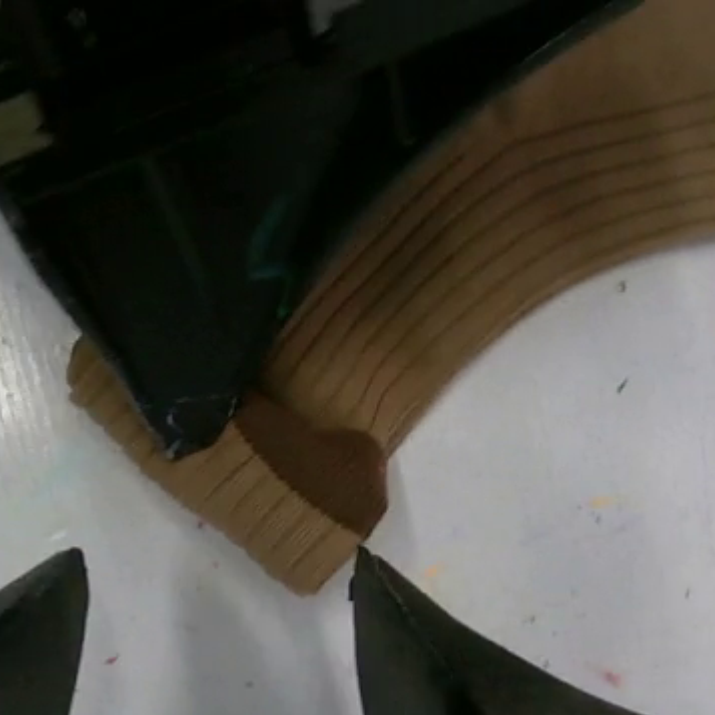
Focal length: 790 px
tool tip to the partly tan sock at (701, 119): 17.0cm
